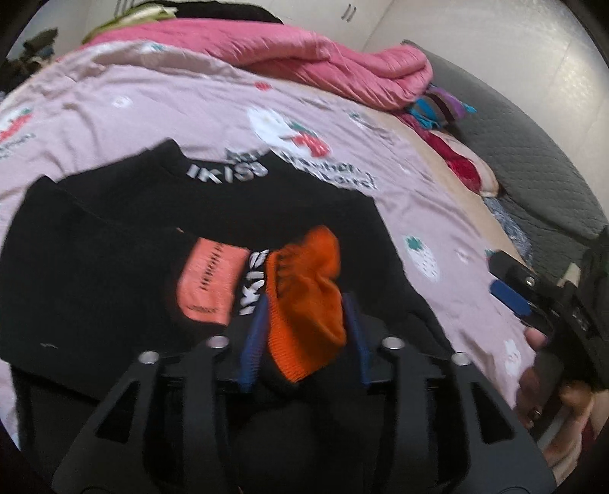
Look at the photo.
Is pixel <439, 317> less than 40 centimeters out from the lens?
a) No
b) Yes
b
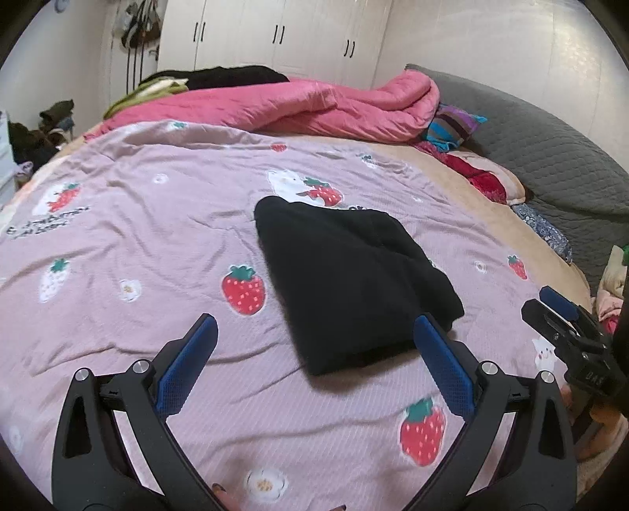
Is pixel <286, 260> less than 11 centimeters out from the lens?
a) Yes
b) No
b
